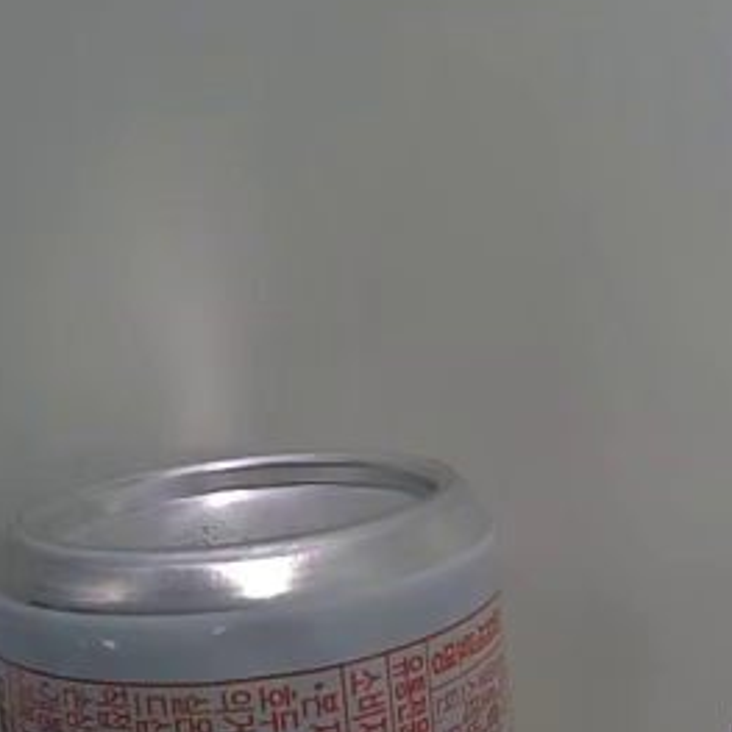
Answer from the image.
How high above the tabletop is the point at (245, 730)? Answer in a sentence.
It's 52 mm up.
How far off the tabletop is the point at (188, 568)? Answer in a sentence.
It's 48 mm up.
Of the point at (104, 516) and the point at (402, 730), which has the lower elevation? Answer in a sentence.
The point at (104, 516) is lower.
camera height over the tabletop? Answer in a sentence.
The camera is at 139 mm.
